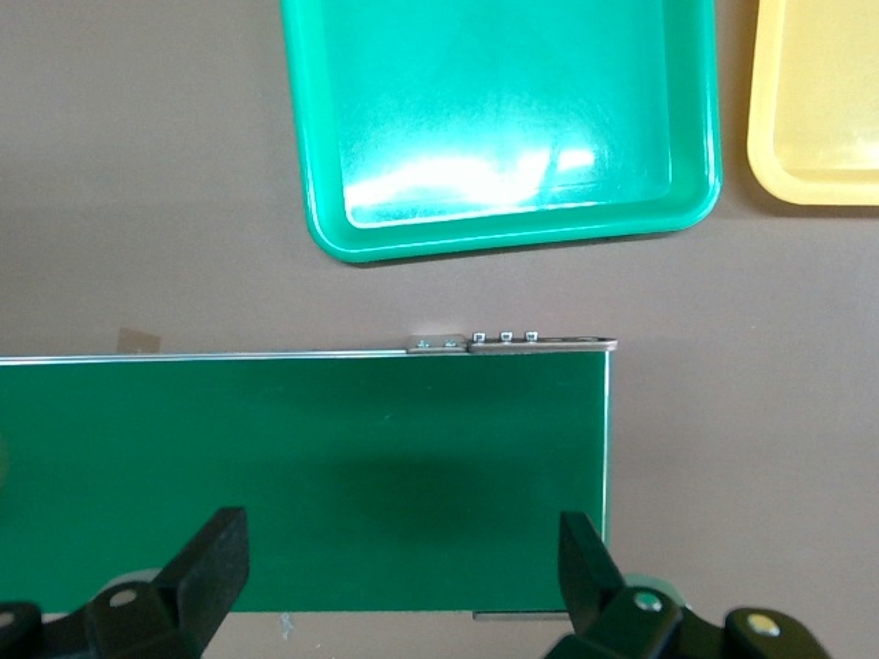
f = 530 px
How far must the end effector move forward until its tips are level with the dark-green conveyor belt at (x=304, y=468) in metres? Tell me briefly.
Close to 0.130 meters.

The yellow tray at (x=817, y=109) closer than 0.8 meters to the fingertips?
yes

left or right to line up w/ the dark-green conveyor belt at (x=304, y=468)? Tell me briefly.
The dark-green conveyor belt at (x=304, y=468)? left.

